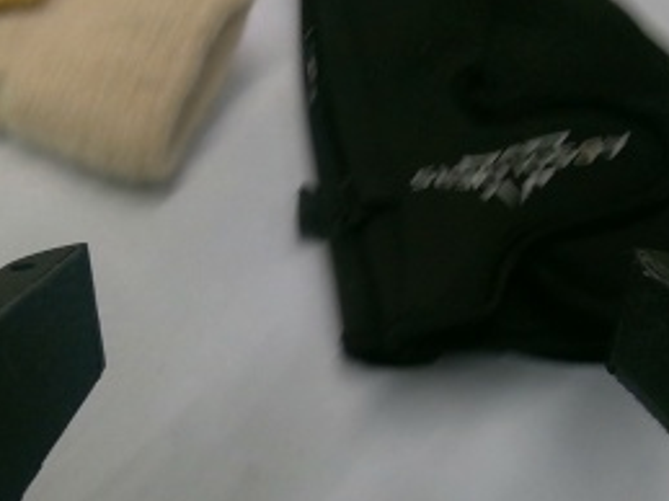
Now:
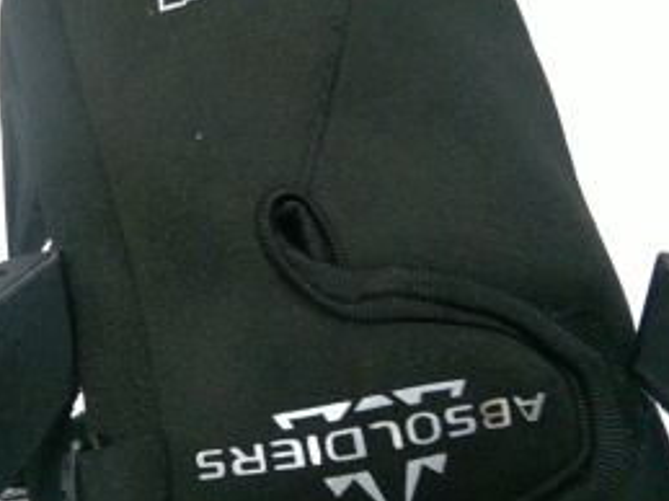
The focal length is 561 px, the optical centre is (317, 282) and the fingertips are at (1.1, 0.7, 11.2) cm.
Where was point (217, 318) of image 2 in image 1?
[430, 145]
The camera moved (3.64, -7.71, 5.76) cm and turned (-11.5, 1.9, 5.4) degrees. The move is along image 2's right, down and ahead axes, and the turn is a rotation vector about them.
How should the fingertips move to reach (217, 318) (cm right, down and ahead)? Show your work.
Same point in image 1: (430, 145)
Lens distortion: small
With the camera's turn undone = (430, 145) rotated by (11.5, -1.9, -5.4) degrees = (399, 9)
Shift in y = 9 - 318 = -309 px
Pixels from centre = 9 - 282 = -273 px
Depth = (focal length · move down - pixels from centre · move ahead) / shift = (561 · (-7.71) - (-273) · 5.76) / (-309) = (-4325.31 - (-1572.48)) / (-309) = -2752.83 / (-309) = 8.9 cm
Right of the camera = (x - centre x) · depth / focal length = (217 - 317) · 8.9 / 561 = -1.6 cm
Down from the camera = (y - centre y) · depth / focal length = (318 - 282) · 8.9 / 561 = 0.6 cm
From the fingertips = (right, down, depth) - fingertips = (-1.6, 0.6, 8.9) - (1.1, 0.7, 11.2) = (-2.7, -0.1, -2.3) cm
Between the fingers? maybe
